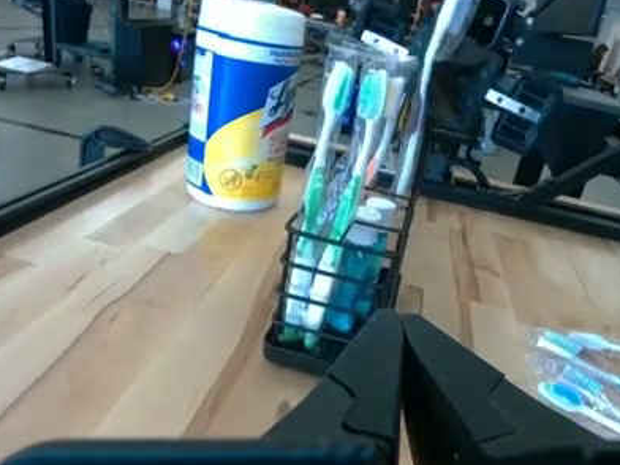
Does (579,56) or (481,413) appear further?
(579,56)

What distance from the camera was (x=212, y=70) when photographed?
20.67 inches

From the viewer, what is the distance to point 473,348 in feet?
1.333

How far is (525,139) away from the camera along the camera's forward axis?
0.421 meters

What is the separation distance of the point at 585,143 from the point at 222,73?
0.813 m

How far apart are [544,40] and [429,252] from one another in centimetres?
83.8

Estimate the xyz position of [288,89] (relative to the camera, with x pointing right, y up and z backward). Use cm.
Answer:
(-2.1, 15.0, -54.7)

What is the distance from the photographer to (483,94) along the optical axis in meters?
0.414

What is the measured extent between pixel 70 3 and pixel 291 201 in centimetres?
399.9

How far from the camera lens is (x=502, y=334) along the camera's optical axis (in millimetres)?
432

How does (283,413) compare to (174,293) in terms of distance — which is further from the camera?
(174,293)

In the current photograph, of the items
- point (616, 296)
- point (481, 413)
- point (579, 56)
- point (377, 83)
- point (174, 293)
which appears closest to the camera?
point (481, 413)

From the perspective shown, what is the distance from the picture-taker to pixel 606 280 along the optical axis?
1.857 feet

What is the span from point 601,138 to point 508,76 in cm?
70.8

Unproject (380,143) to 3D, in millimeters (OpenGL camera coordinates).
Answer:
(46, 57, -327)

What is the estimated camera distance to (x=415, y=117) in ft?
1.198

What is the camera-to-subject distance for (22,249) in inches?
17.69

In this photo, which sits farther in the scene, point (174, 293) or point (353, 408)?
point (174, 293)

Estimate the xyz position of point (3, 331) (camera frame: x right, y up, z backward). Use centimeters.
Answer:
(-20.3, -6.6, -35.5)

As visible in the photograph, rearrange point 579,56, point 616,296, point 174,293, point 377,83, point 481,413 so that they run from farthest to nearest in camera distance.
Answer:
point 579,56 > point 616,296 > point 174,293 > point 377,83 > point 481,413

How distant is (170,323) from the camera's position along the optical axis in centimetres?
38.6

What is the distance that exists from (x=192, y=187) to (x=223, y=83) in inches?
5.09

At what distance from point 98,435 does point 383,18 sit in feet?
1.253
